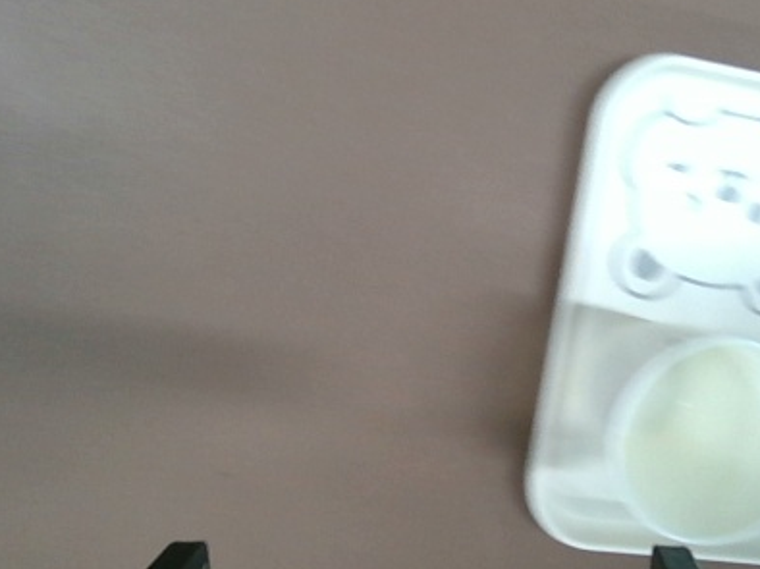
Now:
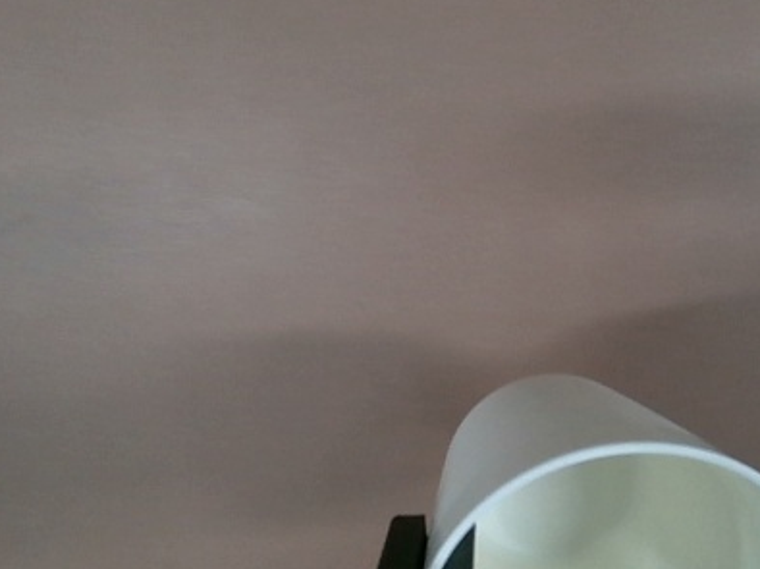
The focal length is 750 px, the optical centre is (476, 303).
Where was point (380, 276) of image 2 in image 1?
out of view
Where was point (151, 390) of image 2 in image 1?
out of view
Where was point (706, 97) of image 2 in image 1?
out of view
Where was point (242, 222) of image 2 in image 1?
out of view
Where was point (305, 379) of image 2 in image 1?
out of view
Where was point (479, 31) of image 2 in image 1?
out of view
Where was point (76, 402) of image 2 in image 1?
out of view
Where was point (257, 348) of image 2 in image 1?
out of view
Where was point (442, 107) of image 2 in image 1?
out of view
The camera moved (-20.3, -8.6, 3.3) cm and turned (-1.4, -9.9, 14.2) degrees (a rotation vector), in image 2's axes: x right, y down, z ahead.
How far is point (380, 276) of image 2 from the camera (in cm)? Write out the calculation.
Same point in image 1: out of view, so can't triangulate
Depth by eye ≈ 27.5 cm
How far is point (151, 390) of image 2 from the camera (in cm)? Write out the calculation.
Same point in image 1: out of view, so can't triangulate
Depth by eye ≈ 28.2 cm
